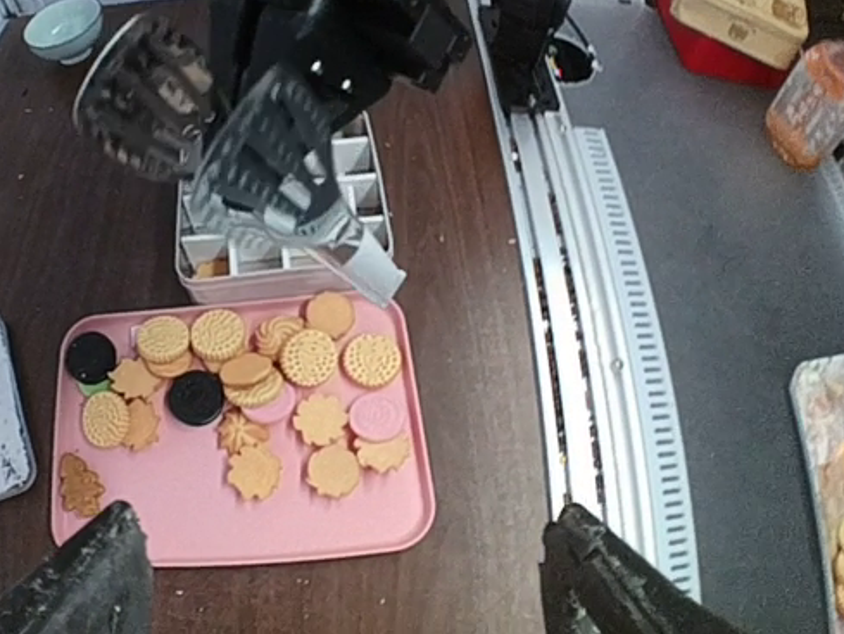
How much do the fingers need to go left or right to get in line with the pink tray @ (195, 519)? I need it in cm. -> 11.5 to the left
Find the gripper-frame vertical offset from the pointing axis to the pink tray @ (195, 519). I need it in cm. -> 28.0 down
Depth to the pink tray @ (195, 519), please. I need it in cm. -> 40.8
